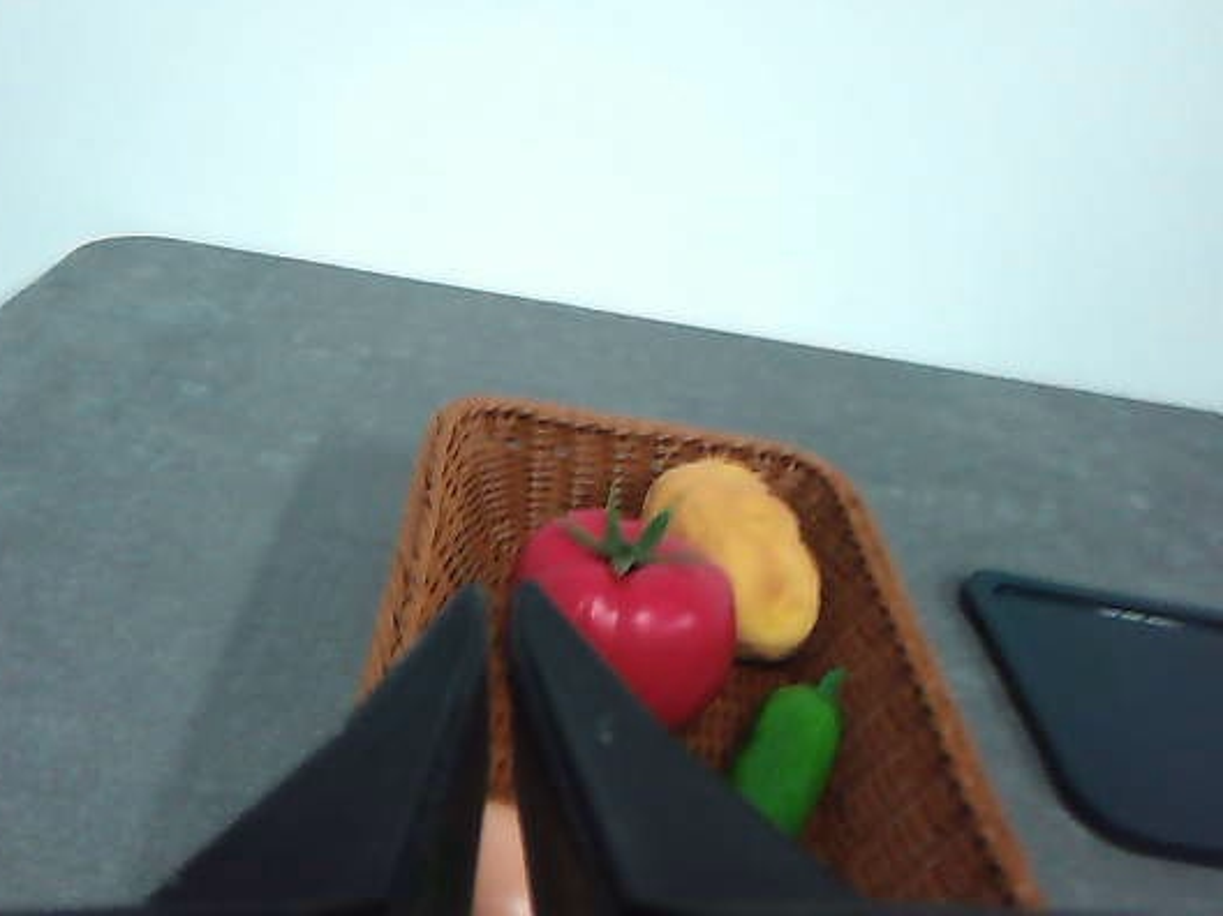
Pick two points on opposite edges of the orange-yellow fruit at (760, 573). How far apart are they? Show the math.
Real span ≈ 8.8 cm
Edges: (684, 463), (805, 638)
Span in pixels = sqrt((805 - 684)^2 + (638 - 463)^2) = 213 px
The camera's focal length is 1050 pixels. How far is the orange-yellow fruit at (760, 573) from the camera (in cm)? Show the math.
Depth = focal length * real span / span in pixels = 1050 * 8.8 / 213 = 43.4 cm
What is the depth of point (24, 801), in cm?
34.1
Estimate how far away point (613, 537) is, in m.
0.381
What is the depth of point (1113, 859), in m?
0.391
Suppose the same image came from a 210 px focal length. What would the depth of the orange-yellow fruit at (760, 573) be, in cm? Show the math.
Depth = focal length * real span / span in pixels = 210 * 8.8 / 213 = 8.7 cm
